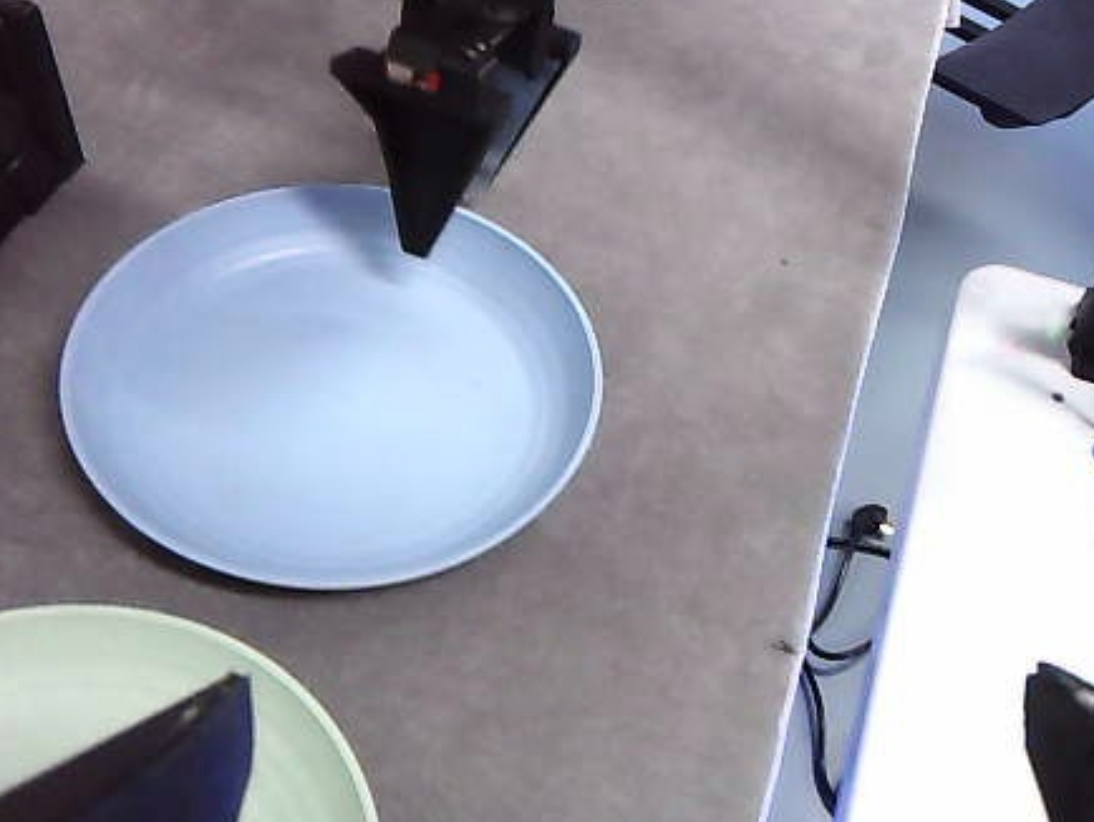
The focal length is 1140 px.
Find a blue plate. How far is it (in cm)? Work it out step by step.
Location: (311, 404)
Opposite edges: (61, 387), (601, 387)
Span in the image = 601 - 61 = 540 px
Actual span ≈ 20.2 cm
Distance from the camera = focal length * actual span / span in the image = 1140 * 20.2 / 540 = 42.6 cm
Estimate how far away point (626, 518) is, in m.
0.45
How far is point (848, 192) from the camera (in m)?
0.58
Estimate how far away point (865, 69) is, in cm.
64.3
